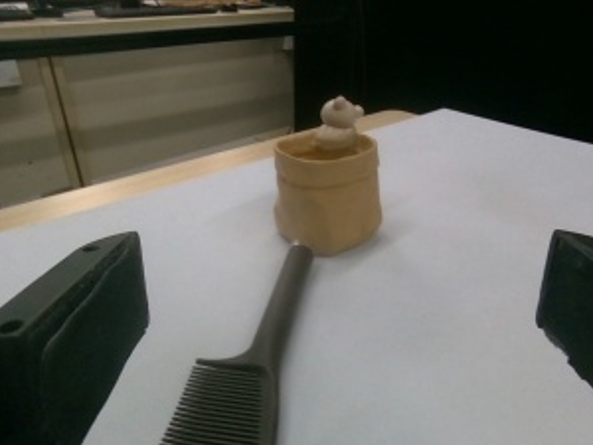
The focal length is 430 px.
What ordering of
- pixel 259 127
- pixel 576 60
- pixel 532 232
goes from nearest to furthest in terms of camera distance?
pixel 532 232 < pixel 576 60 < pixel 259 127

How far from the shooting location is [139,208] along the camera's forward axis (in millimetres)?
389

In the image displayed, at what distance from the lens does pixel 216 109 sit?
1674 millimetres

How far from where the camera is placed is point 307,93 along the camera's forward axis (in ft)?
4.861

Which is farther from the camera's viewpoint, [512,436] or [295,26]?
[295,26]

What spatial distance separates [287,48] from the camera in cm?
176.0

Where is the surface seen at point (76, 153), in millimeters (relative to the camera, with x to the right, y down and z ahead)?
(-725, -227, 1404)

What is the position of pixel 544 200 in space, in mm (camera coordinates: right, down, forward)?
(238, -21, 410)

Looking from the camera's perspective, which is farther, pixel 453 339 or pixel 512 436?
pixel 453 339

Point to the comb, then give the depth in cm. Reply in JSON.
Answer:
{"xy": [259, 370], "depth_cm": 21.4}

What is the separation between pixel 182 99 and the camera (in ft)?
5.143

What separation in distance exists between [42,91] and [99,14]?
0.380 m

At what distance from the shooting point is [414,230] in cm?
36.0

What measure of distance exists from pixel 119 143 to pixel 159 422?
56.89 inches

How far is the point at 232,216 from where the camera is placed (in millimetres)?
377

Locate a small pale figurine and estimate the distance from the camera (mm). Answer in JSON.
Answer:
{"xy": [337, 121], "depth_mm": 324}

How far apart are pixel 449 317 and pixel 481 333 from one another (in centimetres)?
2.0

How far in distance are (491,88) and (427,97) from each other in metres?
0.215

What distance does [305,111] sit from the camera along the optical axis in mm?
1514
